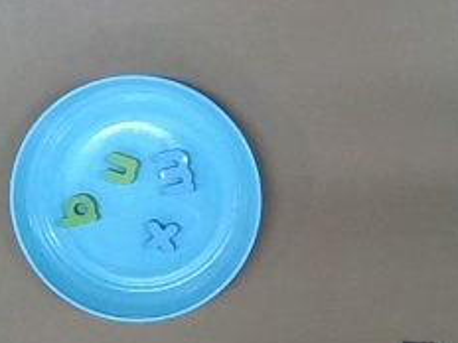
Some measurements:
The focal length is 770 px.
[request] Give me the width of the sky blue plate seen at (117, 278), please. Answer in cm. Use a full sentence.
[reply] The physical width of the sky blue plate seen at (117, 278) comes out to 20.1 cm.
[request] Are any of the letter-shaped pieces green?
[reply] Yes, two of them are green.
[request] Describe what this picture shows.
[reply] A round blue plate holding four small letter-shaped pieces, two green and two blue, sits on a plain brown surface.
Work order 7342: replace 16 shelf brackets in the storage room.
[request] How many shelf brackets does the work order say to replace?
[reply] 16 shelf brackets
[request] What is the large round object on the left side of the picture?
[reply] It is a blue plate.
